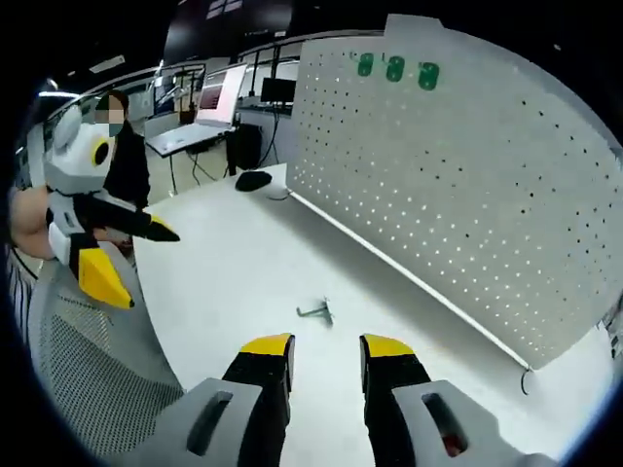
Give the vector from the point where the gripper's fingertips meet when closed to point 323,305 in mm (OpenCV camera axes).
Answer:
(-11, 37, 144)

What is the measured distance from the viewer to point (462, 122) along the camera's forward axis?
18.1 centimetres

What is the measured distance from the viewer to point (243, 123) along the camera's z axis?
7.609ft

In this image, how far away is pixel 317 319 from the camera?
0.254 m

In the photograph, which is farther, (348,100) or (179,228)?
(179,228)

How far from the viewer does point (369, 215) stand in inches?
13.83

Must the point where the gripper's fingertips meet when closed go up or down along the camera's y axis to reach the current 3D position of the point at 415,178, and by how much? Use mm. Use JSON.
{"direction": "up", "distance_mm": 142}

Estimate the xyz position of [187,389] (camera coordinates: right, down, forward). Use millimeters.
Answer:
(-152, 169, 144)

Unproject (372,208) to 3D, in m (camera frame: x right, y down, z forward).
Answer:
(0.083, -0.051, 0.341)

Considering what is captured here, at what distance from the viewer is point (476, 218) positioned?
8.58 inches

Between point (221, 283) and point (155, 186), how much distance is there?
239.6 cm

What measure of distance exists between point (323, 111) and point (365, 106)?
3.58 inches

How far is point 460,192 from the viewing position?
0.729ft

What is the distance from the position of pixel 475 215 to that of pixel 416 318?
17.2cm

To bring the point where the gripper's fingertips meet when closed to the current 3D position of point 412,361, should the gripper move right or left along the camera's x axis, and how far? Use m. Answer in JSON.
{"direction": "right", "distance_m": 0.027}

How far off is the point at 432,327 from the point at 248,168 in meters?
2.596

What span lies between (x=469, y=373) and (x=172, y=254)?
0.515 meters

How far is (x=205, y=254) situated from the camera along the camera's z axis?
0.303 meters

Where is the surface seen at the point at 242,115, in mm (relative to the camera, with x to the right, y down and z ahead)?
(-1096, -1687, 2284)

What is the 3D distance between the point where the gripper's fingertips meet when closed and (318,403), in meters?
0.129

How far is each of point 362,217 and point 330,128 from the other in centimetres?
17.2

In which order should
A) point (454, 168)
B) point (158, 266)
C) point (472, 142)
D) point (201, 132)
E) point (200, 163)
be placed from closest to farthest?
point (472, 142) → point (454, 168) → point (158, 266) → point (201, 132) → point (200, 163)

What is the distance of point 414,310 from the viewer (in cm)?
28.3

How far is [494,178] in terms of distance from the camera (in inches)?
7.13

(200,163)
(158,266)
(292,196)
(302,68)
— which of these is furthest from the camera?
(200,163)

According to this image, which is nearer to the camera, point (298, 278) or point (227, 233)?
point (298, 278)

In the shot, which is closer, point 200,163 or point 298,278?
point 298,278
